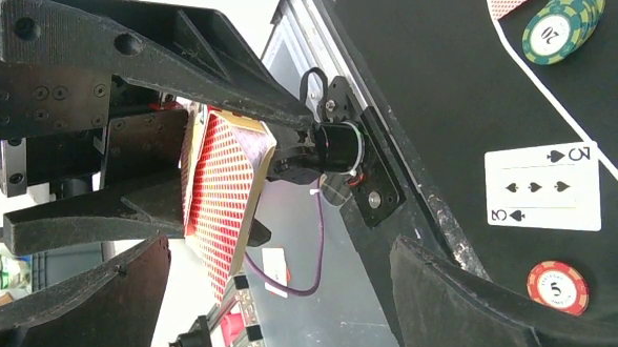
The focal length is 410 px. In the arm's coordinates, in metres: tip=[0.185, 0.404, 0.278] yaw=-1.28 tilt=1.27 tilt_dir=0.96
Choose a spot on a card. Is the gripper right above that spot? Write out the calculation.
Card: pixel (544, 187)
Going straight down, the gripper lands: right of the image
Offset right in the image ≈ -0.055 m
Offset up in the image ≈ 0.020 m
Image right, in the arm's axes = (cos(yaw), sin(yaw)) = (cos(-1.28), sin(-1.28)) = (0.287, -0.958)
Image up, in the arm's axes = (-sin(yaw), cos(yaw)) = (0.958, 0.287)
Move = offset right × image right + offset up × image up = -0.055 × (0.287, -0.958) + 0.020 × (0.958, 0.287) = (0.003, 0.058) m
Goal = tip + move = (0.185, 0.404) + (0.003, 0.058) = (0.188, 0.462) m
Length of the move = √(0.003² + 0.058²) = 0.058 m
Lined up (within 0.02 m)? 0.058 ≥ 0.02, so no
